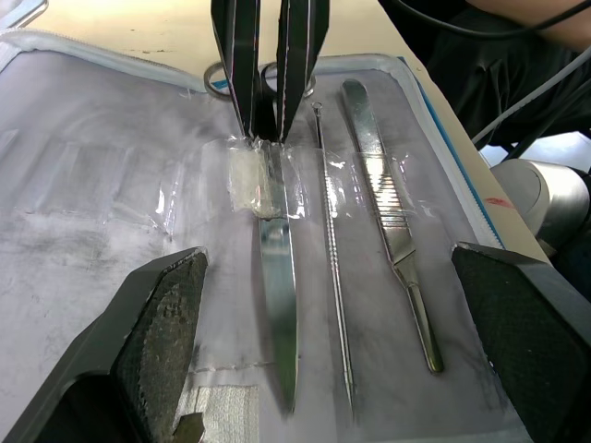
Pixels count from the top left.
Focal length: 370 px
In three-dimensional space, how far apart are the scissors located at (273, 305) and pixel (243, 236) (inches)?
=> 1.0 inches.
Out of the scissors located at (273, 305) and pixel (126, 313), which one is the farther away?
=> The scissors located at (273, 305).
Find the depth of pixel (243, 236). Give it in inches.
=> 4.3 inches.
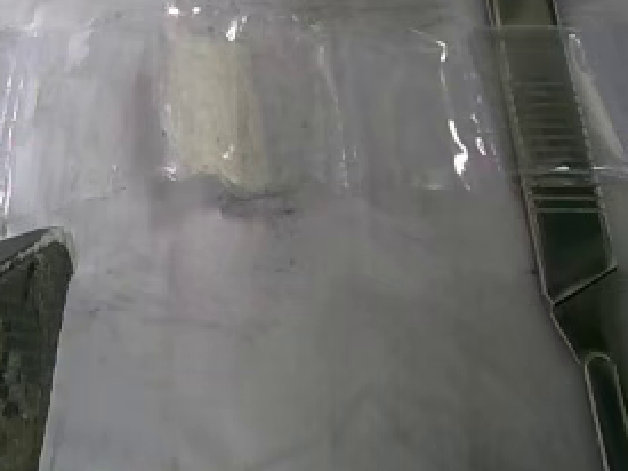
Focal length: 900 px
In three-dimensional space, how far apart are pixel (142, 211) and the blue surgical instrument pack located at (247, 188) (inches)?
=> 0.5 inches.
Find the depth of pixel (412, 197). Give it in inches.
=> 4.5 inches.
